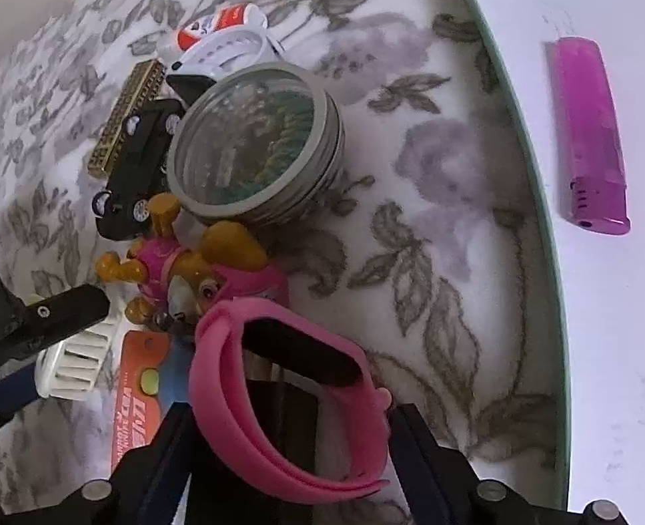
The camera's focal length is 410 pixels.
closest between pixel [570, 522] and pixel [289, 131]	Pixel [570, 522].
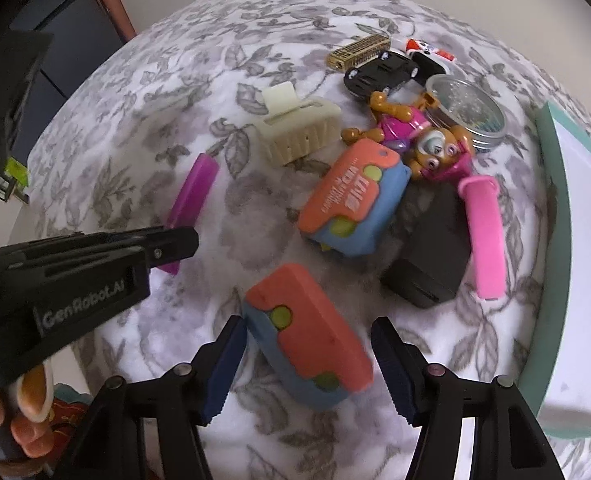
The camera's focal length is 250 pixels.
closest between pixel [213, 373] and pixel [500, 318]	Pixel [213, 373].
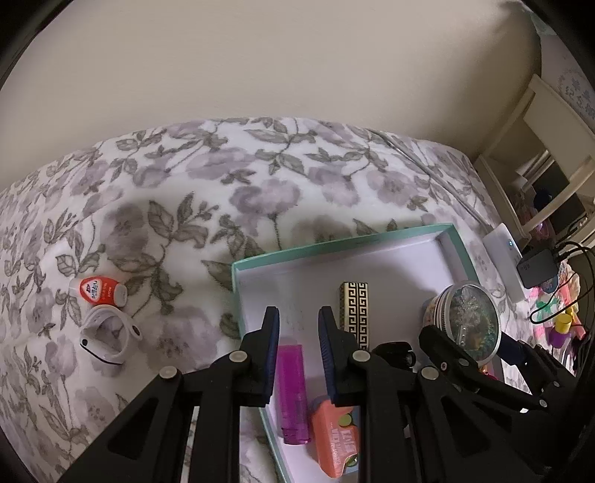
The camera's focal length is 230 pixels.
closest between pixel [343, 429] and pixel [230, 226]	Pixel [343, 429].
